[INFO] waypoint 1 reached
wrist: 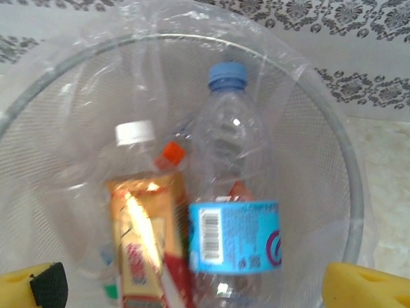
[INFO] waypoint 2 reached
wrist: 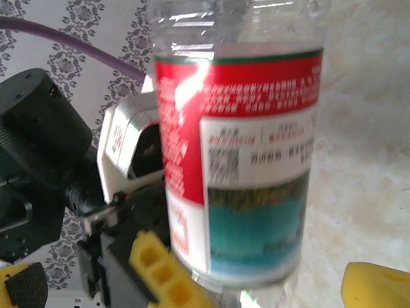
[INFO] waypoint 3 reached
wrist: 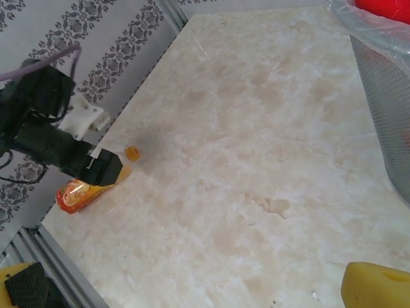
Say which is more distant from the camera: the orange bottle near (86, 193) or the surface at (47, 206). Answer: The surface at (47, 206)
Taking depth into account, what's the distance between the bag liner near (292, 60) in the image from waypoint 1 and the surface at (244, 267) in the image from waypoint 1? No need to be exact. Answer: 16 cm
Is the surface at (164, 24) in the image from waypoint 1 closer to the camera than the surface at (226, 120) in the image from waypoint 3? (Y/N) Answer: Y
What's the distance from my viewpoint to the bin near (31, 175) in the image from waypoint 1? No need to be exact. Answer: 23 cm
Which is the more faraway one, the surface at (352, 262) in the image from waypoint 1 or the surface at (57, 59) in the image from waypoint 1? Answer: The surface at (57, 59) in the image from waypoint 1
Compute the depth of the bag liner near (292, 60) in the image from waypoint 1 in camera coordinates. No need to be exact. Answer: 24 cm
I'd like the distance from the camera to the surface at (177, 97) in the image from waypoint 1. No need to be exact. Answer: 29 cm
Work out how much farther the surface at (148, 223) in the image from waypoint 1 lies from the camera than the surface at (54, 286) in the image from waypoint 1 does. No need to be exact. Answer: 14 cm
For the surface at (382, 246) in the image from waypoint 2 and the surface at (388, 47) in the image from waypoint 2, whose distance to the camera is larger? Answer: The surface at (388, 47) in the image from waypoint 2
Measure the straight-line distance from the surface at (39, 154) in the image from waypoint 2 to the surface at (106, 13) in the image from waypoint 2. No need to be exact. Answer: 57 cm
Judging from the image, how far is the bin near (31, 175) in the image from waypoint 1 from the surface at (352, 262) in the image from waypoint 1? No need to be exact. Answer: 24 cm
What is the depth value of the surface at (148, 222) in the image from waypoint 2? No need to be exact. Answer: 18 cm
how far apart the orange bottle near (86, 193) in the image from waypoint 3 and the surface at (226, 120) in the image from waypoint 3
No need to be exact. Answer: 33 cm
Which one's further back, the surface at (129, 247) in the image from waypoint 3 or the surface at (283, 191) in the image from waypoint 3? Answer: The surface at (129, 247) in the image from waypoint 3
